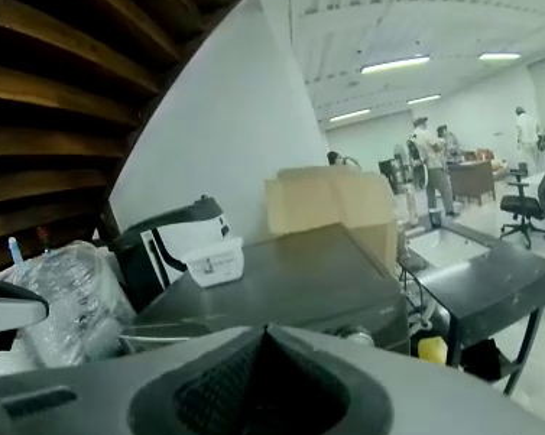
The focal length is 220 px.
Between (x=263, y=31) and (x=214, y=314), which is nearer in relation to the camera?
(x=214, y=314)

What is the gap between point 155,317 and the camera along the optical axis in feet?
1.466

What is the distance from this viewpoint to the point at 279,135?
4.828 ft

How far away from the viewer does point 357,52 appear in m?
2.623

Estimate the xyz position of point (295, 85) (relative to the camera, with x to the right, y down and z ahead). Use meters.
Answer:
(0.175, -0.979, 1.477)

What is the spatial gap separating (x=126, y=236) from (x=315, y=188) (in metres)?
1.036

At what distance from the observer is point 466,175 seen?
303.6 centimetres

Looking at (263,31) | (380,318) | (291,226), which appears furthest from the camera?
(263,31)

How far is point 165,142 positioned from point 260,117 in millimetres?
722

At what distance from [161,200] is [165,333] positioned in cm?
141.8

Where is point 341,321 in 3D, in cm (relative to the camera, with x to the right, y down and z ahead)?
(10.8, 16.1, 31.1)

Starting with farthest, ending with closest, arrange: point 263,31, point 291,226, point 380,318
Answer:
point 263,31
point 291,226
point 380,318

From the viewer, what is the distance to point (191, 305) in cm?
47.2

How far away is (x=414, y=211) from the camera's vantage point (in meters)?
1.270

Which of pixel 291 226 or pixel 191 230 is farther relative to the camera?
pixel 191 230

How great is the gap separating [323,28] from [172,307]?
274.3 centimetres

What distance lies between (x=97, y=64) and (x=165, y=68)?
58.2 cm

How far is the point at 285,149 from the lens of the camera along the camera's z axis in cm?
149.3

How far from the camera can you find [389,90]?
4037mm

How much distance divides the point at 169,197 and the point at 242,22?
141.5cm

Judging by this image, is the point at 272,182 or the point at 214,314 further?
the point at 272,182

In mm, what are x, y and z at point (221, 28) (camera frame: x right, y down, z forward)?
(-354, -1367, 1257)

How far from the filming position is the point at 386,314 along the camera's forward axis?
1.000ft
